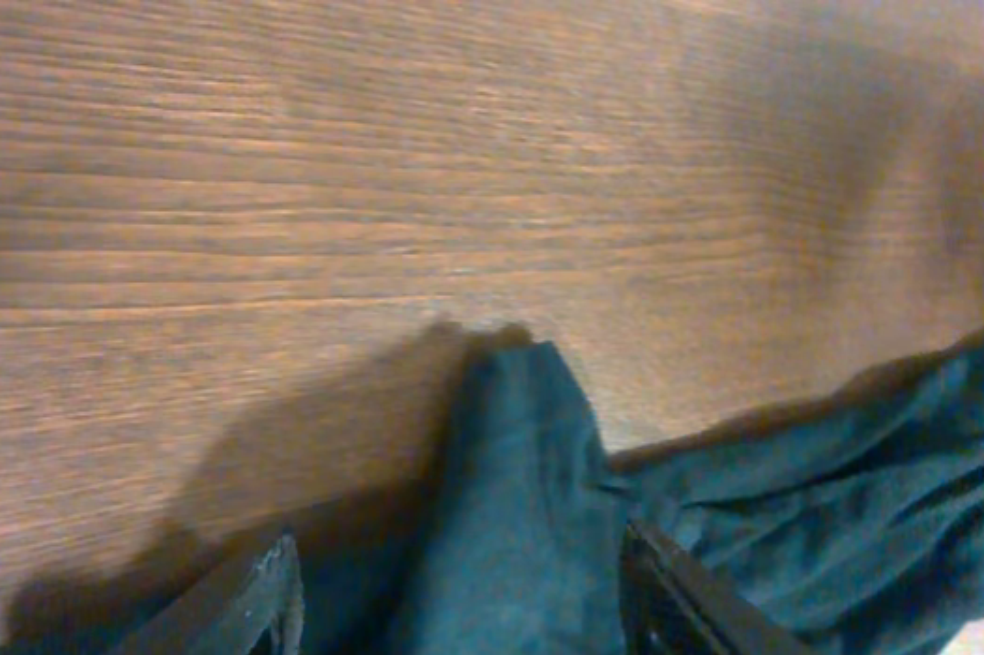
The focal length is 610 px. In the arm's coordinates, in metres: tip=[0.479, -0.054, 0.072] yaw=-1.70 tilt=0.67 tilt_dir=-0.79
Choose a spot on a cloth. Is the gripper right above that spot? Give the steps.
Cloth: pixel (870, 521)
Where the gripper would land: (329, 472)
Offset right in the picture: about 0.246 m
Offset up in the picture: about -0.037 m
Picture right, in the arm's axes = (cos(yaw), sin(yaw)) = (cos(-1.70), sin(-1.70)) = (-0.129, -0.992)
Picture up, in the arm's axes = (-sin(yaw), cos(yaw)) = (0.992, -0.129)
Move = offset right * picture right + offset up * picture up = 0.246 * (-0.129, -0.992) + (-0.037) * (0.992, -0.129) = (-0.068, -0.239) m
New position = tip + move = (0.479, -0.054) + (-0.068, -0.239) = (0.411, -0.293) m
Length of the move = sqrt((-0.068)^2 + (-0.239)^2) = 0.248 m
Lined up (within 0.02 m)? 0.248 >= 0.02, so no
